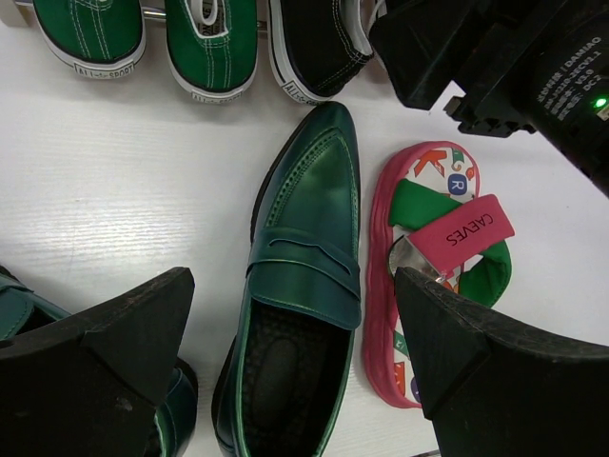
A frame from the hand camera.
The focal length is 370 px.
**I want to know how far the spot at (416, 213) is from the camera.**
That's 0.325 m.

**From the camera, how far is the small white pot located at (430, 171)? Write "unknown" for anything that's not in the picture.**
unknown

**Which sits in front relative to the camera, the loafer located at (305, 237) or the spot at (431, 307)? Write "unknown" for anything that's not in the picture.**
That would be the spot at (431, 307).

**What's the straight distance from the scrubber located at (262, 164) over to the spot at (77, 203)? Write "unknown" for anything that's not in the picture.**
unknown

